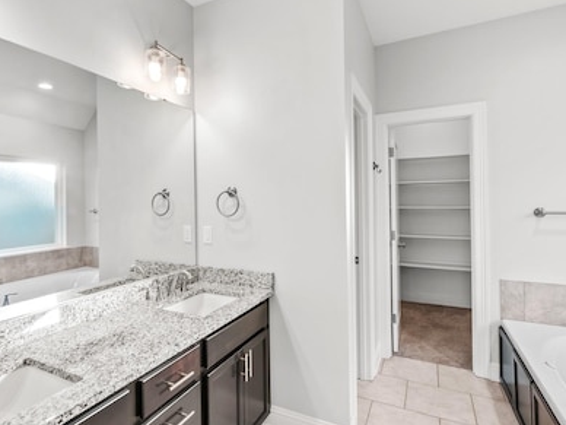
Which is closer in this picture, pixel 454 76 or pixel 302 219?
pixel 302 219

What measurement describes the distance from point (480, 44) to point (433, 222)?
2.39 metres

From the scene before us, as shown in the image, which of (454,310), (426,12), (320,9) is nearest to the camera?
(320,9)

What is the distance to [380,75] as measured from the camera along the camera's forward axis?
339 centimetres

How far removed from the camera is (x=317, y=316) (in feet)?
6.99

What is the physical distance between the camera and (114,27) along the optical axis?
6.14 ft

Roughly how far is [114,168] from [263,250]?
1.01 m

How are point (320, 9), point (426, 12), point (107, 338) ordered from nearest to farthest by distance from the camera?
point (107, 338) → point (320, 9) → point (426, 12)

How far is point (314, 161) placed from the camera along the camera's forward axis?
2.14 metres

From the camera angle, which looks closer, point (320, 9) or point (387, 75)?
point (320, 9)

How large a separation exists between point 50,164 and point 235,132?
1.13 m

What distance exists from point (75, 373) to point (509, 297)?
305cm

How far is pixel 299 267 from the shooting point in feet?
7.14

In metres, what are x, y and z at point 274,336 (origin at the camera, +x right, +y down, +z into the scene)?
(-0.07, 0.78, 2.23)

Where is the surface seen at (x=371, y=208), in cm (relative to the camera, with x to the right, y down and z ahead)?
(67, -3, 294)

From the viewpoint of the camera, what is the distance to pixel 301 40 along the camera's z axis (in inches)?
85.9

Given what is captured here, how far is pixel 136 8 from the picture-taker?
2.01 m

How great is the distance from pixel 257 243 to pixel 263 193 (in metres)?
0.32

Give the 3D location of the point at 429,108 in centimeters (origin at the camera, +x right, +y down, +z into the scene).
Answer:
(119, -86, 319)

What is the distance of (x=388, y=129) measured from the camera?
3364 mm

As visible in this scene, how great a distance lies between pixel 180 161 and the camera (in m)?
2.37

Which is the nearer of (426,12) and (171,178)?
(171,178)

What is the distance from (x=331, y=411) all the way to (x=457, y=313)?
3152 millimetres
